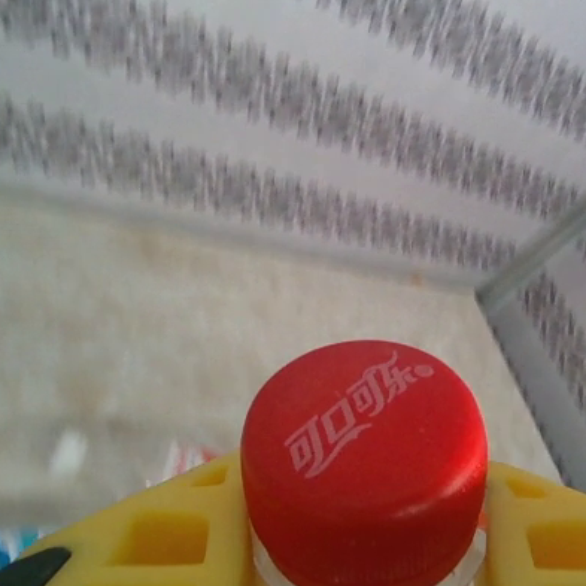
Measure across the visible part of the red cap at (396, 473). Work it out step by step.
Actual span ≈ 2.8 cm
Endpoints: (242, 473), (485, 473)
Apparent span = 485 − 242 = 243 px
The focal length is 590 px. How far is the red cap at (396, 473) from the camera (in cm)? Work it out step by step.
Depth = focal length × actual span ÷ apparent span = 590 × 2.8 ÷ 243 = 6.8 cm
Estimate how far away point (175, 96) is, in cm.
54.7
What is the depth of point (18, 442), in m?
0.437
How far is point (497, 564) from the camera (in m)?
0.063
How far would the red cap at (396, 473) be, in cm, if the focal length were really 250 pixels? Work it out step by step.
Depth = focal length × actual span ÷ apparent span = 250 × 2.8 ÷ 243 = 2.9 cm
